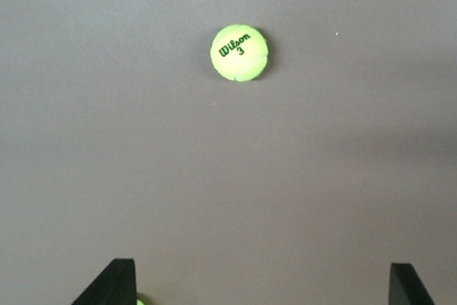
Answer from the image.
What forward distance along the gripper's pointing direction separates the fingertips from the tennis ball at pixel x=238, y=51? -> 348 millimetres
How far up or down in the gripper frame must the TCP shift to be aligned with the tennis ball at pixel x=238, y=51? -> up 116 millimetres
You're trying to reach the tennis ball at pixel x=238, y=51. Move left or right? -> left
